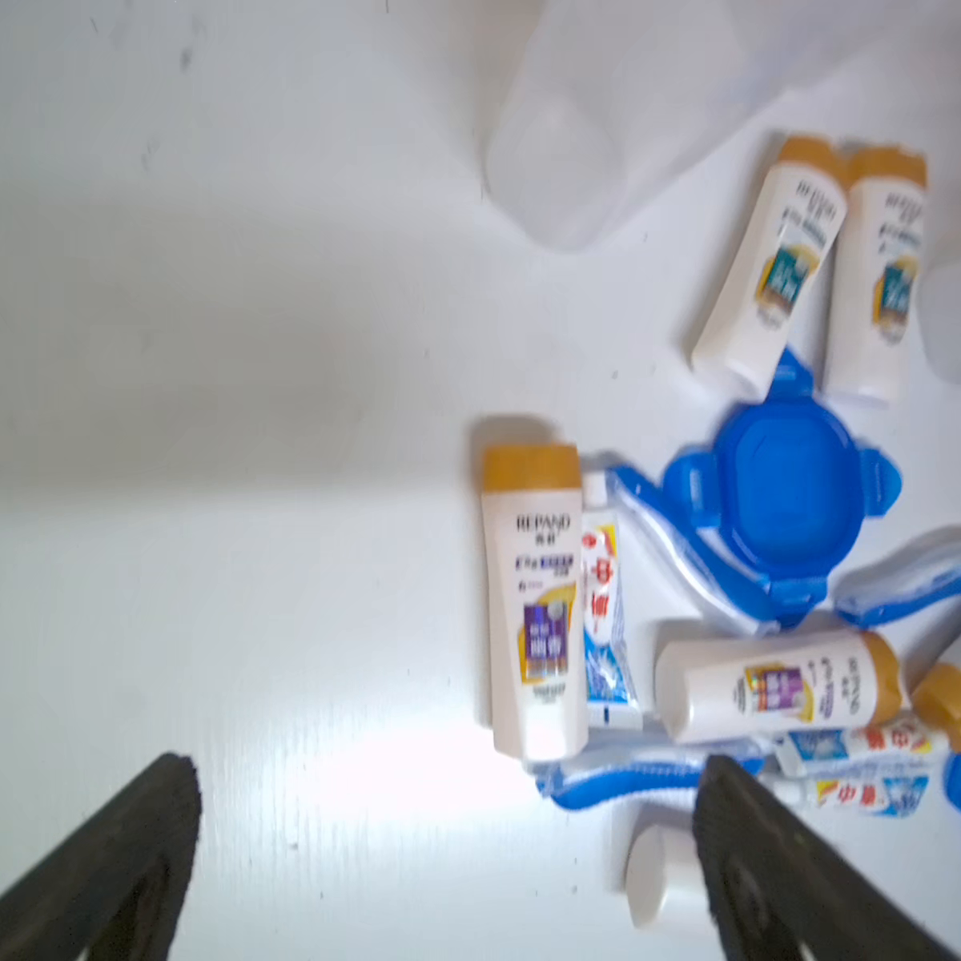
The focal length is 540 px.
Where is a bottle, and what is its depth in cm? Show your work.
Location: (531, 601)
Endpoints: (530, 445), (538, 764)
Size in the image = sqrt((538 - 530)**2 + (764 - 445)**2) = 319 px
Real size ~ 12.3 cm
Depth = focal length * real size / size in the image = 540 * 12.3 / 319 = 20.8 cm
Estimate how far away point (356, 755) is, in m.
0.22
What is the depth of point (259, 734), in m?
0.21
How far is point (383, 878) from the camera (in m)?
0.22
